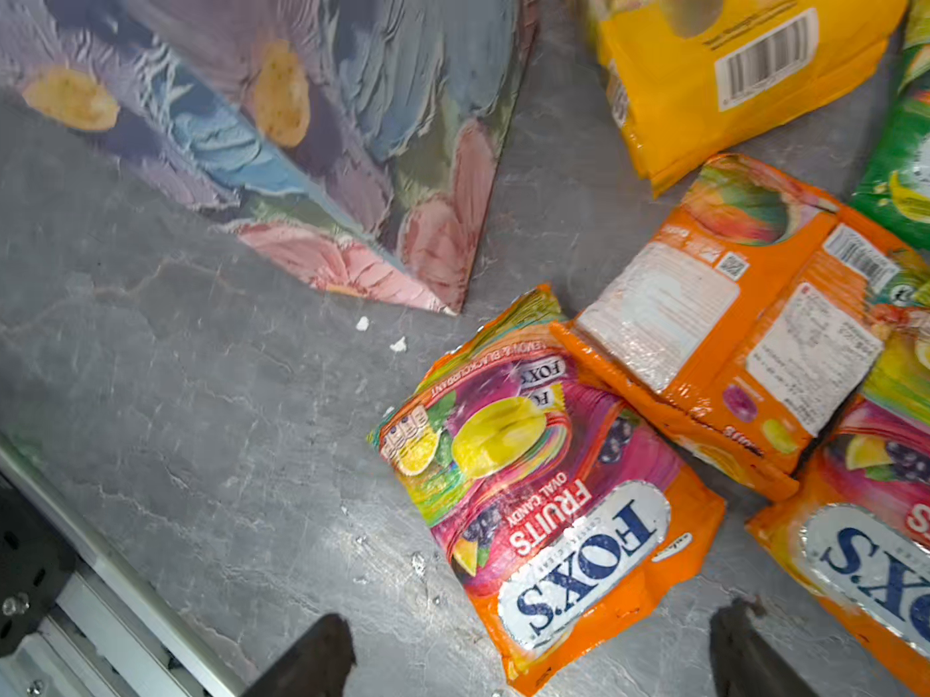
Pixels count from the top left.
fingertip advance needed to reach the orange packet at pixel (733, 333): 15 cm
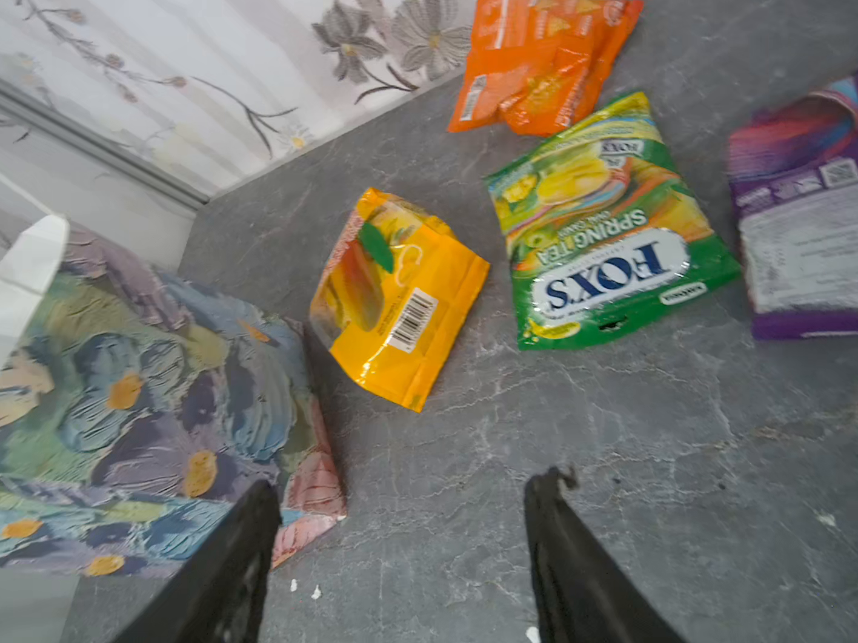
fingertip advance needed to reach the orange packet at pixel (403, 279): 24 cm
